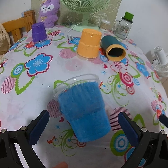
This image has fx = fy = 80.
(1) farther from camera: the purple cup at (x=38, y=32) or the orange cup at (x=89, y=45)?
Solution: The purple cup.
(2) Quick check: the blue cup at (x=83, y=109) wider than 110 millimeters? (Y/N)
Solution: N.
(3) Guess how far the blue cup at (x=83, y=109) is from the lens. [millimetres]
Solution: 92 millimeters.
